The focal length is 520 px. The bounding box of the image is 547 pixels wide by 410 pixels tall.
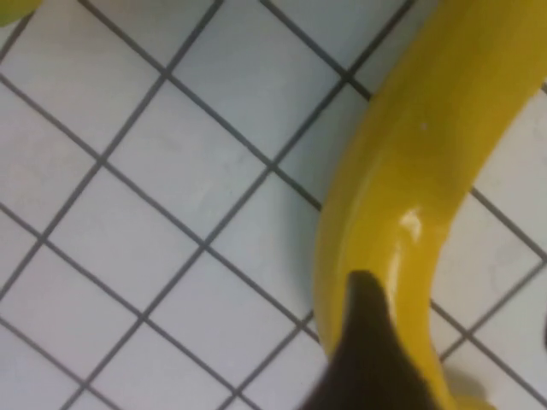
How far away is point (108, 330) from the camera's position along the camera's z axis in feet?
0.726

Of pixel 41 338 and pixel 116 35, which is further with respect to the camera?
pixel 41 338

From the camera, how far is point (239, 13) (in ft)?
0.602

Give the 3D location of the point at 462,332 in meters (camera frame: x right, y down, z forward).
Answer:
(0.032, 0.020, 0.088)

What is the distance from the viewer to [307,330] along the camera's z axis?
8.56 inches

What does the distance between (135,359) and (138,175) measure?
0.266ft

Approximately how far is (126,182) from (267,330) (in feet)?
0.275

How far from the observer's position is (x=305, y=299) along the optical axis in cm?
21.3

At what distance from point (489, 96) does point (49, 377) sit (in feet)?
0.686

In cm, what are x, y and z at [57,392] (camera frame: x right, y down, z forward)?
(-9.6, 7.9, 23.4)

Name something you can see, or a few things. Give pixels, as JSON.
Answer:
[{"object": "banana", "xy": [410, 171]}]

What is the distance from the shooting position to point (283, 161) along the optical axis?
0.198m

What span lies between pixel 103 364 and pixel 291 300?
0.284ft

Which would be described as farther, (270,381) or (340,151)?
(270,381)

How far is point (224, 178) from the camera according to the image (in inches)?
7.86

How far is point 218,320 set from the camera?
0.713 ft

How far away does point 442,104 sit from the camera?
162mm
